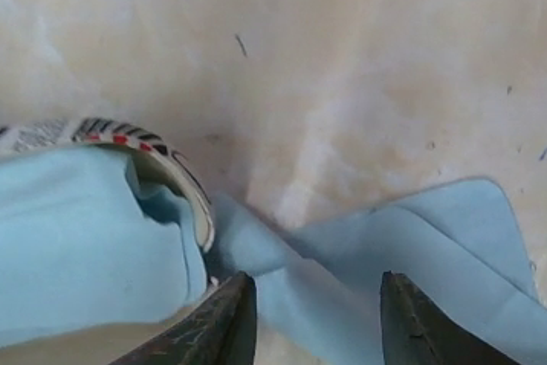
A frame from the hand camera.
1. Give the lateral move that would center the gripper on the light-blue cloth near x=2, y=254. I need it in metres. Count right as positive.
-0.10
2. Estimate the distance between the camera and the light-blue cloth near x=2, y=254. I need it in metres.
0.19
